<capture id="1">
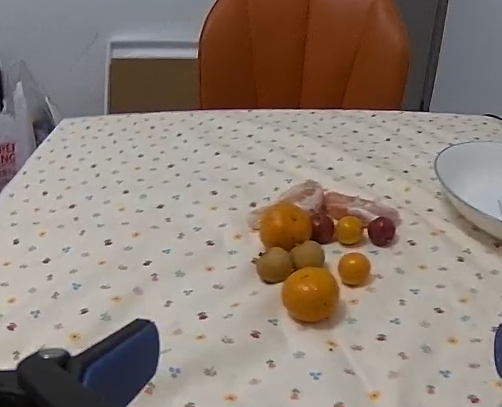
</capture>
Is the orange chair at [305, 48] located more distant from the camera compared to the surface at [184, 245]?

Yep.

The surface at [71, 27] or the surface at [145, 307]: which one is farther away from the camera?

The surface at [71, 27].

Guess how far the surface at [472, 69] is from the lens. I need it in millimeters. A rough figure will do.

1794 millimetres.

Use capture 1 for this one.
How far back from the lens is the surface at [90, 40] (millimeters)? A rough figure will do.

1941 millimetres.

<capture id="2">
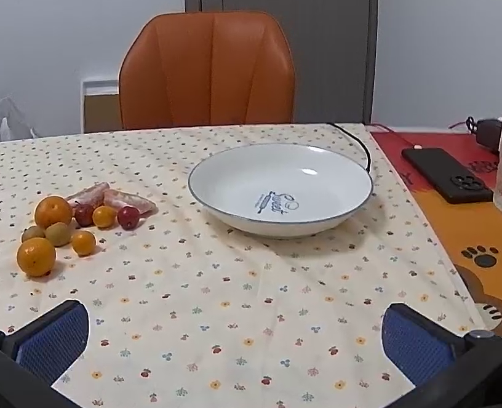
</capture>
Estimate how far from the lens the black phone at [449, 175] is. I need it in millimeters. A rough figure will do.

600 millimetres.

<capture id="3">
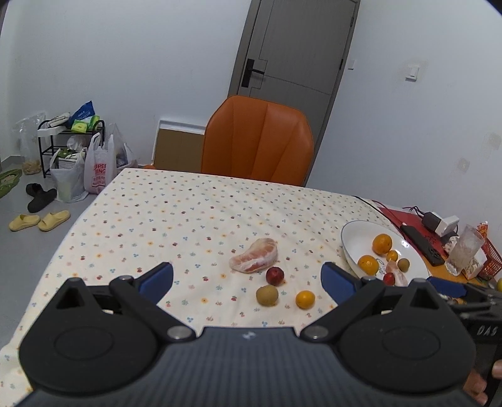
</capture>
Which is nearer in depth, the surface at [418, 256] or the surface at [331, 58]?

The surface at [418, 256].

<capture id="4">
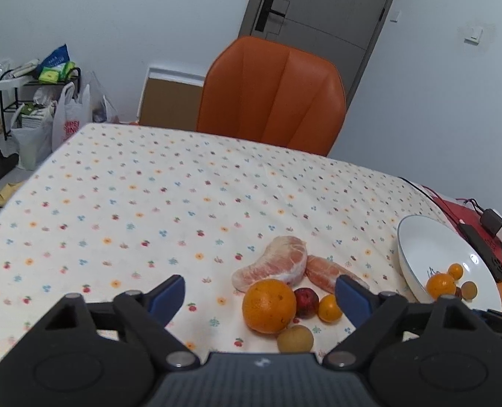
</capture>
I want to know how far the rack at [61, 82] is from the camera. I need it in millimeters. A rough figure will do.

1267 millimetres.

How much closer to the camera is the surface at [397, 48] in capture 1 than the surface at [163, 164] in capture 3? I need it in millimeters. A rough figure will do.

703 millimetres.

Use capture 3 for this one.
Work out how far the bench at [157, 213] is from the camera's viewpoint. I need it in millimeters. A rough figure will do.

389 millimetres.

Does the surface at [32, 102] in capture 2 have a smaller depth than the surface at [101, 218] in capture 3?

Nope.

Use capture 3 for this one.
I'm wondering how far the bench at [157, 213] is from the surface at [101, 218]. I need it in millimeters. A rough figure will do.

101 millimetres.

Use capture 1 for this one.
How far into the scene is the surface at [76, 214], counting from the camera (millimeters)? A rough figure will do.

466 millimetres.

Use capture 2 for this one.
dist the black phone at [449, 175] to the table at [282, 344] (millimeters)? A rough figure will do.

389 millimetres.

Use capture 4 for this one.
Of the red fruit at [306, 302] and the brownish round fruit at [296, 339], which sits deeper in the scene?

The red fruit.

